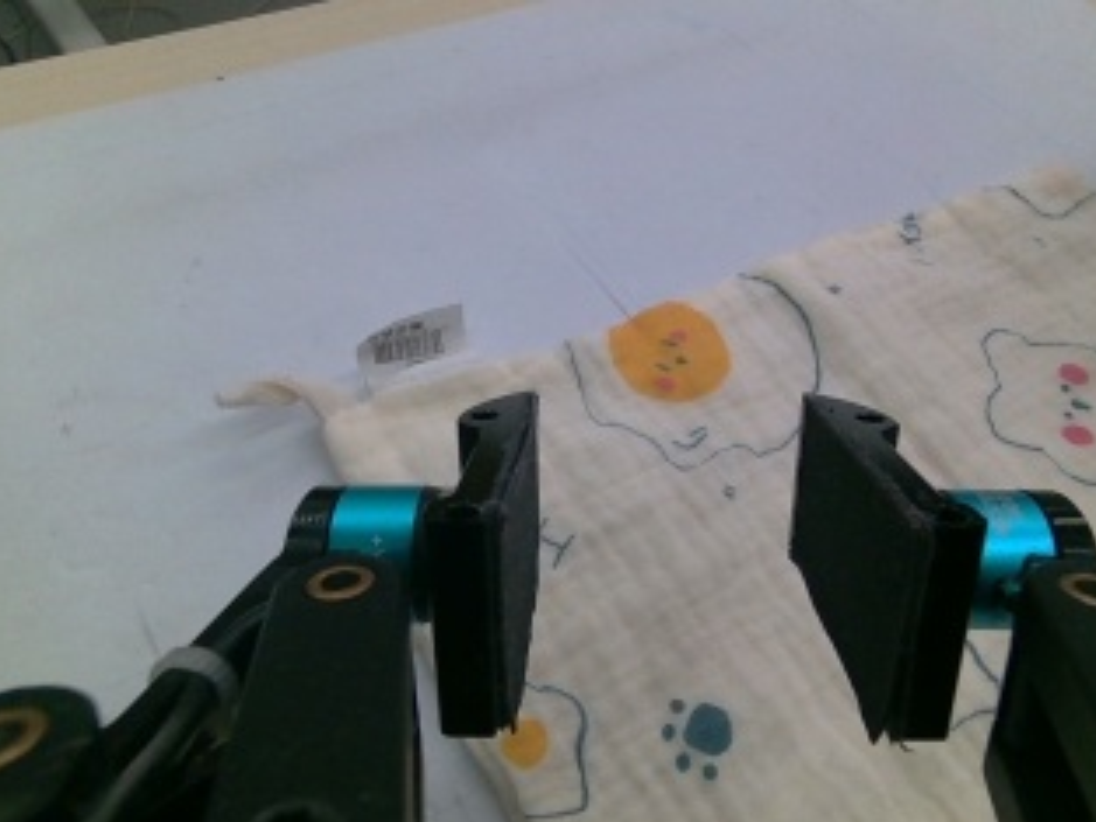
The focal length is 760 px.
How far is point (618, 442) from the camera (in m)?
0.204
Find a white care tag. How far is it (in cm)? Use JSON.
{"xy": [418, 341], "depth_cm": 21.5}
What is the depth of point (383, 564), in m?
0.072
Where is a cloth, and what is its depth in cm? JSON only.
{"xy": [1076, 376], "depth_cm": 23.5}
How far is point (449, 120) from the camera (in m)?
0.277
